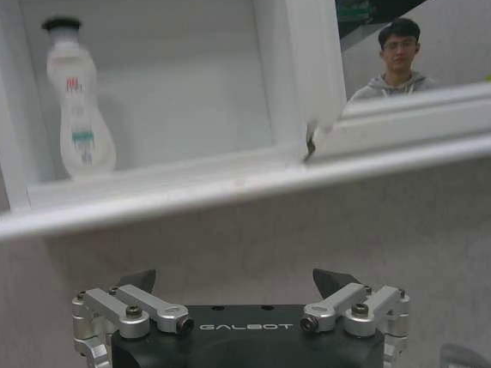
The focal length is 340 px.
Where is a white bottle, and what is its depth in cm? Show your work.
Position in the image: (77, 100)
Endpoints: (62, 17), (92, 173)
Size in the image = sqrt((92 - 62)^2 + (173 - 17)^2) = 159 px
Real size ≈ 15.4 cm
Depth = focal length * real size / size in the image = 340 * 15.4 / 159 = 32.9 cm
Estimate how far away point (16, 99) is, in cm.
33.0
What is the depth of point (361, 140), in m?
0.347
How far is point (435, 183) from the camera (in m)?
0.498
